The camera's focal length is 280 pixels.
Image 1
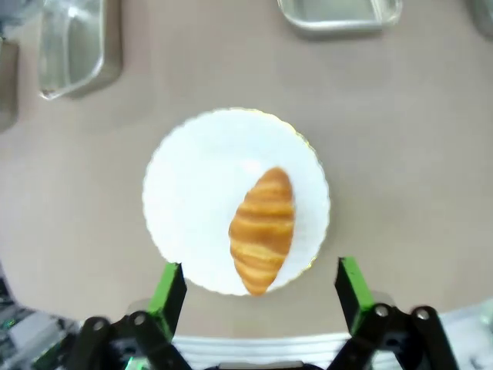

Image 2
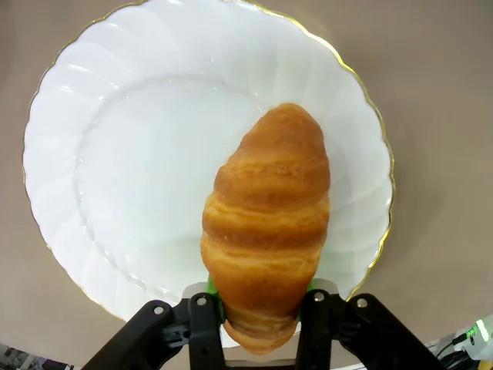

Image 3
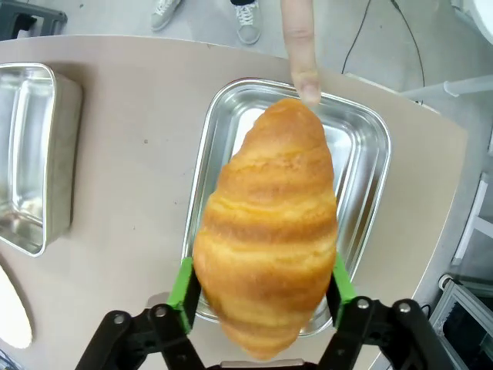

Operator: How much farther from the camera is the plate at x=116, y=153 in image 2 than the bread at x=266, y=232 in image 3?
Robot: 3.8 cm.
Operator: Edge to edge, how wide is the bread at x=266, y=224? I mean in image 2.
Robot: Around 4.9 cm.
